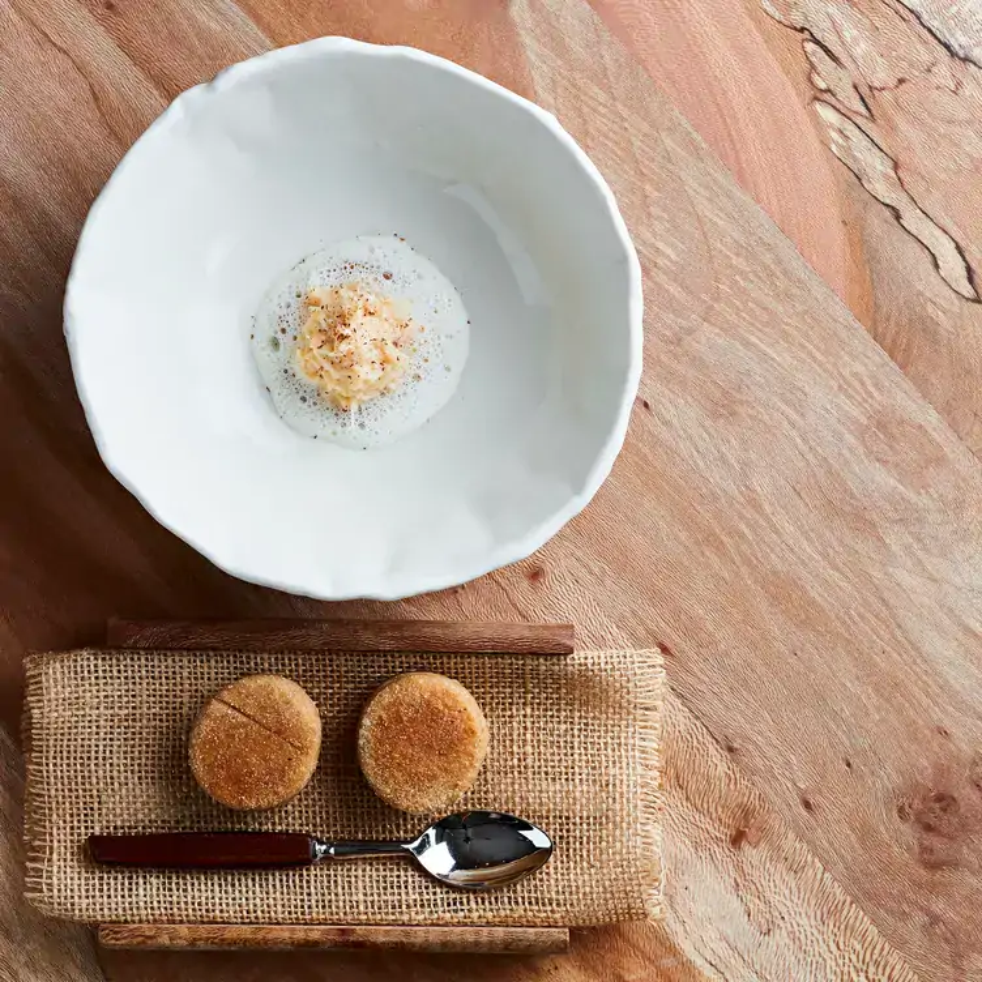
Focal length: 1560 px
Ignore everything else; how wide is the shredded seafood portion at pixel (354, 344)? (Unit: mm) 48 millimetres.
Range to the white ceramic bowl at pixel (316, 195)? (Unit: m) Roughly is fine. 0.65 metres.
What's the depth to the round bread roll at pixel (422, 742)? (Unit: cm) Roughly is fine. 61 centimetres.
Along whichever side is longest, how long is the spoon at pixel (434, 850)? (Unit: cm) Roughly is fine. 19 centimetres.
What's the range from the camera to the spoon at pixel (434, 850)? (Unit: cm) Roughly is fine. 63 centimetres.
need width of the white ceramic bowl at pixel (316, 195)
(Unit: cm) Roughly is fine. 23 centimetres.
